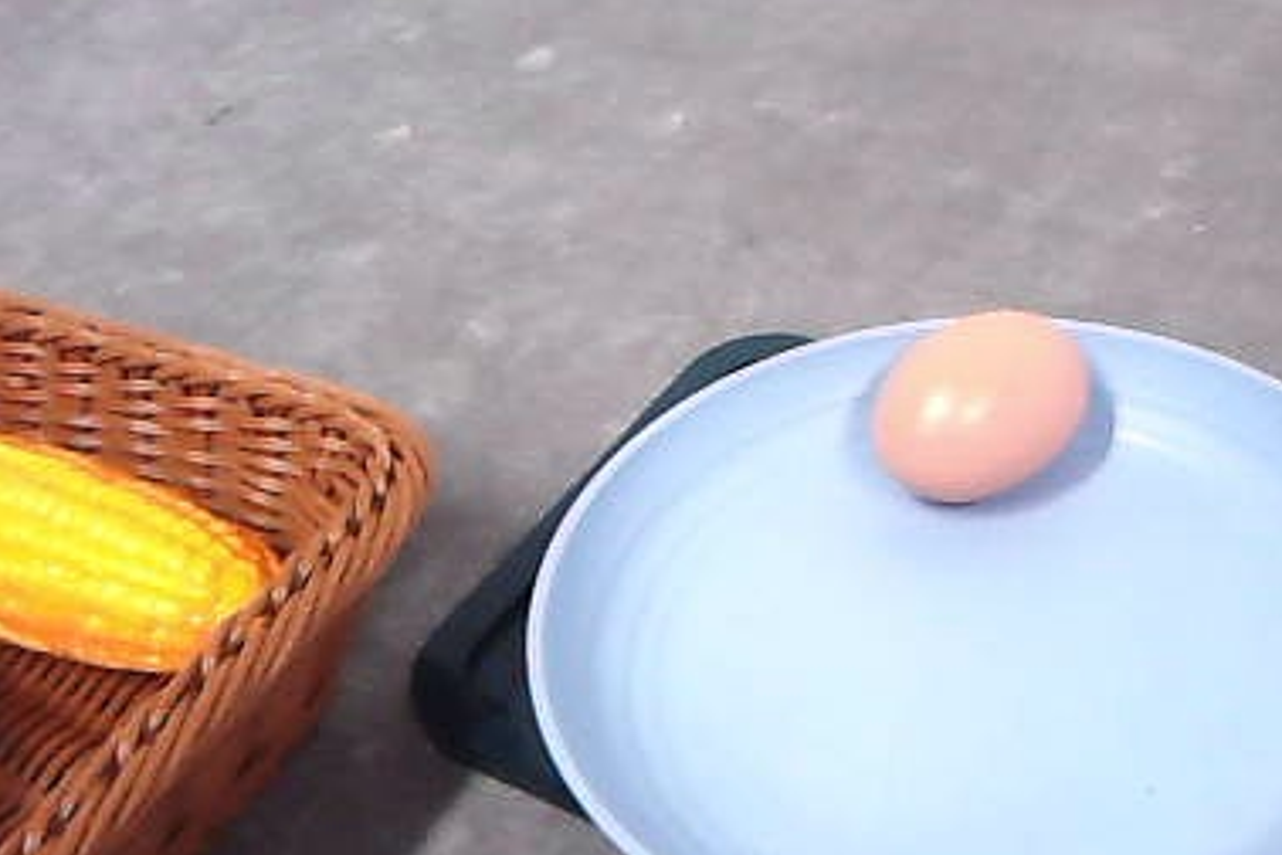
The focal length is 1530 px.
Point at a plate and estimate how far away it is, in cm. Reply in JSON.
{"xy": [1127, 704], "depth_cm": 33.2}
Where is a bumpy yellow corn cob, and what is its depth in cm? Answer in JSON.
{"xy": [35, 544], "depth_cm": 33.5}
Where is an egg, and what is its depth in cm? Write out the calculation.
Pixel: (985, 398)
Edges: (903, 481), (1059, 325)
Span in pixels = √((1059 − 903)² + (481 − 325)²) = 221 px
True span ≈ 5.4 cm
Distance from the camera = focal length × true span ÷ span in pixels = 1530 × 5.4 ÷ 221 = 37.4 cm
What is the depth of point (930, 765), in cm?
32.5
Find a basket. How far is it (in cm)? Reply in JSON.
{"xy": [110, 778], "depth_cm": 27.4}
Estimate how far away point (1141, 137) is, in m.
0.52
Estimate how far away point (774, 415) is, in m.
0.39
